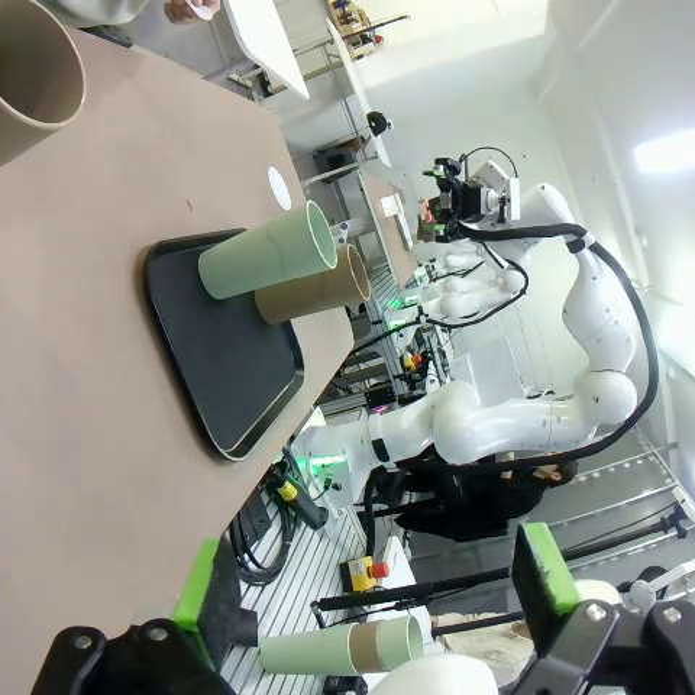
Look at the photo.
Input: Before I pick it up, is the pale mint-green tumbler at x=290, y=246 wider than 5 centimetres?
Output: yes
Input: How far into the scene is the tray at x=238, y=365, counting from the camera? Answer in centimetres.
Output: about 66.4 centimetres
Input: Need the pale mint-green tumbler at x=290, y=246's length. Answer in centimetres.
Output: about 17.3 centimetres
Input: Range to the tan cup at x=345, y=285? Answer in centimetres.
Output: about 71.6 centimetres
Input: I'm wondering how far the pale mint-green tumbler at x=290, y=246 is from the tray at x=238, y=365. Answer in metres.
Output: about 0.177 metres
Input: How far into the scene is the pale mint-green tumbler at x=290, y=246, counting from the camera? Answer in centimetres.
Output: about 58.2 centimetres
